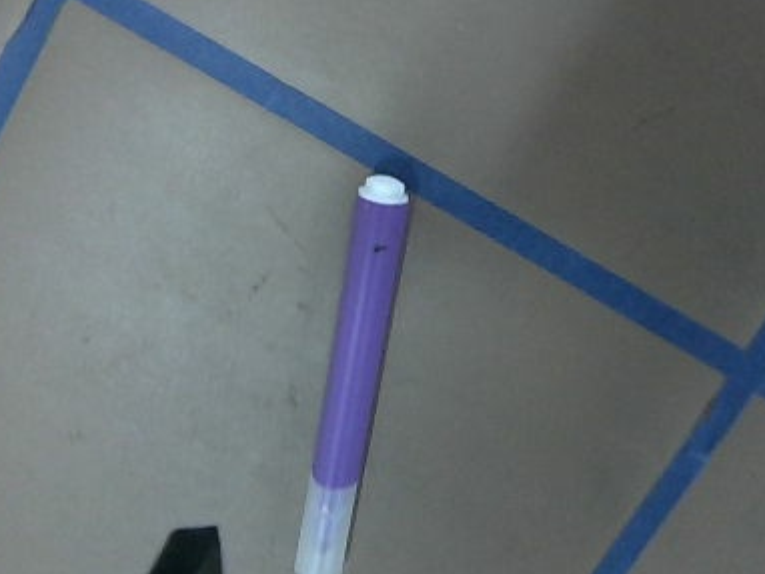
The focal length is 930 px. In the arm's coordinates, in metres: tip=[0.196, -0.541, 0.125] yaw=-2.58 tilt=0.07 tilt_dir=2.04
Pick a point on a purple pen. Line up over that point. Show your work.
Purple pen: at (379, 225)
Spot straight below the gripper: (472, 315)
Offset right in the image: about -0.028 m
Offset up in the image: about 0.033 m
Image right, in the arm's axes = (cos(yaw), sin(yaw)) = (cos(-2.58), sin(-2.58)) = (-0.846, -0.533)
Image up, in the arm's axes = (-sin(yaw), cos(yaw)) = (0.533, -0.846)
Move = offset right * image right + offset up * image up = -0.028 * (-0.846, -0.533) + 0.033 * (0.533, -0.846) = (0.041, -0.013) m
New position = tip + move = (0.196, -0.541) + (0.041, -0.013) = (0.237, -0.554) m
Length of the move = sqrt(0.041^2 + (-0.013)^2) = 0.043 m
Lined up to begin with (within 0.02 m)? 0.043 >= 0.02, so no
